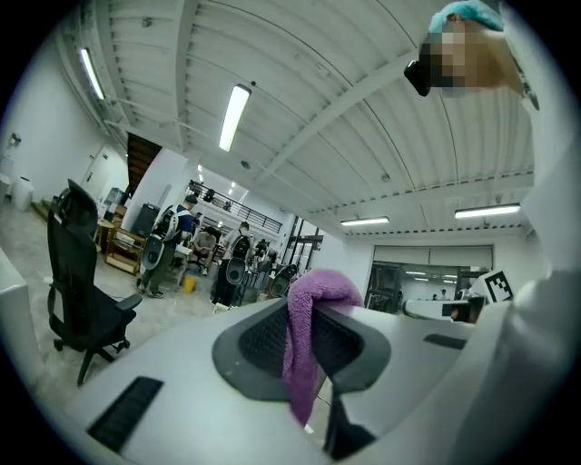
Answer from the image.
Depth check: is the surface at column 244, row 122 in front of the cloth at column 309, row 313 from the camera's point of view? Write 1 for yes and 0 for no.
0
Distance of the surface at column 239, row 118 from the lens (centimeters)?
127.7 cm
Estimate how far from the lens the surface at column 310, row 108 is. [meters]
1.249 m
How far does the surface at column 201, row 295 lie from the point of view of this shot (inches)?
91.6 in
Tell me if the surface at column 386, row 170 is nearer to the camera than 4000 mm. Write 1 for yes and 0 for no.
1
